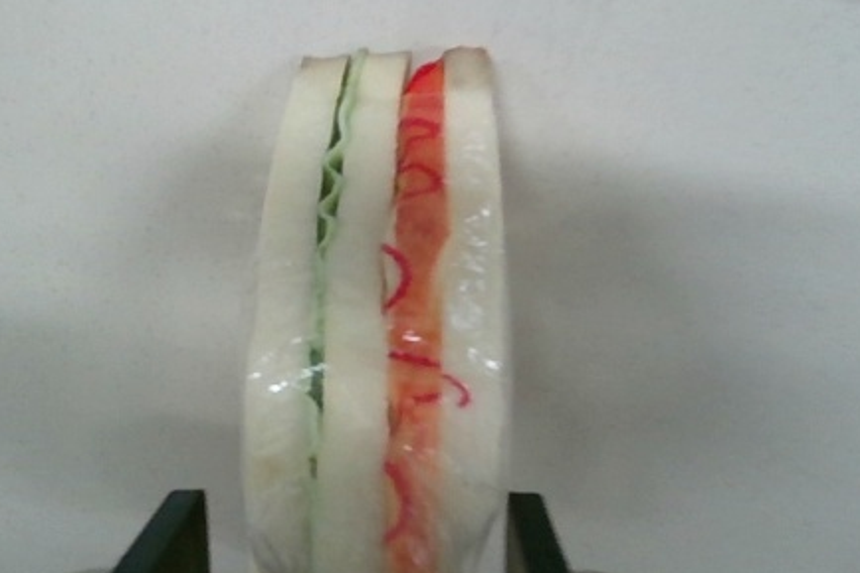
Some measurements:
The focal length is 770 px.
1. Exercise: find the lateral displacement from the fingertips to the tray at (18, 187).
left: 9.1 centimeters
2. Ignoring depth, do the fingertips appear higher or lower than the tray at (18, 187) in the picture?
lower
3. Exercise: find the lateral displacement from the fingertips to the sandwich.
right: 0.6 centimeters
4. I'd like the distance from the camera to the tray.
19.8 centimeters
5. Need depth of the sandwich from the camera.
14.4 centimeters
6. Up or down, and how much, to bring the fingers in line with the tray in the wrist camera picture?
up: 6.9 centimeters
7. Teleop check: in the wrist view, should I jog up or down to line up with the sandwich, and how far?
up: 4.2 centimeters
